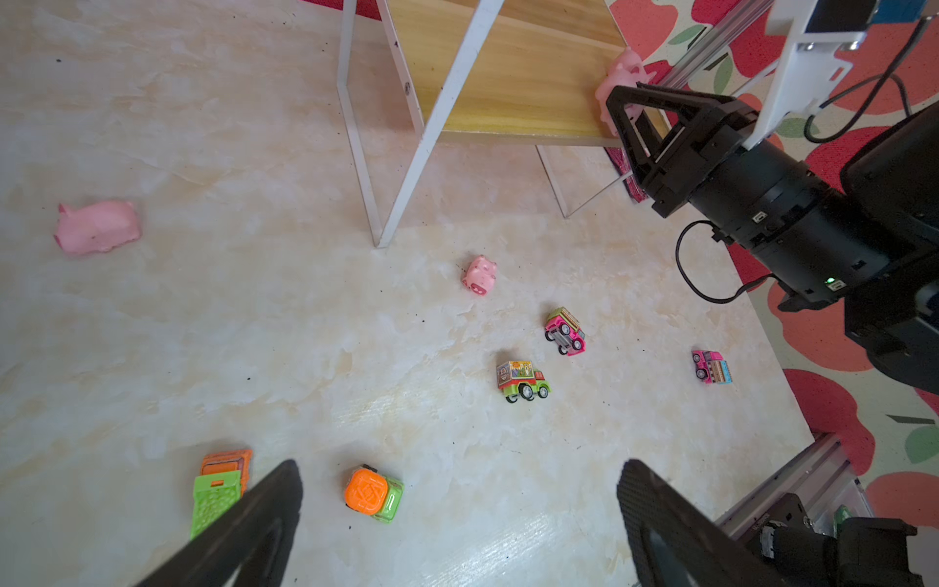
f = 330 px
Prompt: Would the pig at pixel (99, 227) be cut away before the middle if you cropped the photo bit by bit from its right side?
Response: no

Prompt: Listing the pig and the green-and-orange car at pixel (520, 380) by position from left to right, someone accidentally reversed the order. Which ended up last, the green-and-orange car or the pig?
Response: the pig

Prompt: If the image is revealed gradually from the bottom up, which of the pig or the green-and-orange car appears last?
Response: the pig

Prompt: In image coordinates where y increases downward, which object has the smaller y value: the pig or the green-and-orange car?
Response: the pig

